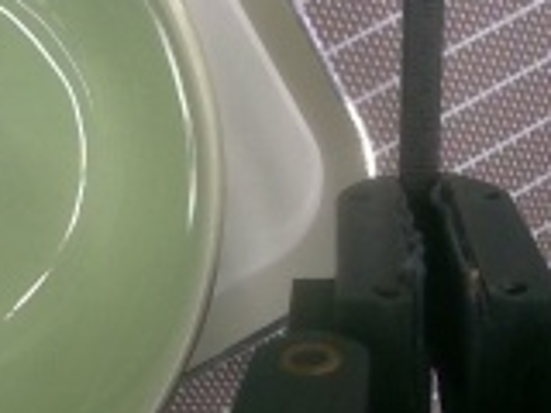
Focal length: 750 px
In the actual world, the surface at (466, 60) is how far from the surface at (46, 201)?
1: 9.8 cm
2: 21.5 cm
1
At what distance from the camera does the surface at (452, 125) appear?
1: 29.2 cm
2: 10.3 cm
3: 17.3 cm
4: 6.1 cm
3
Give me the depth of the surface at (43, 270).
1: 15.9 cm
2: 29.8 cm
1
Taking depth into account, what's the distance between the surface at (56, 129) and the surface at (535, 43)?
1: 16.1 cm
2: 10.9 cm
2
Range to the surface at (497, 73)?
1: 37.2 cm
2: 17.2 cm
2
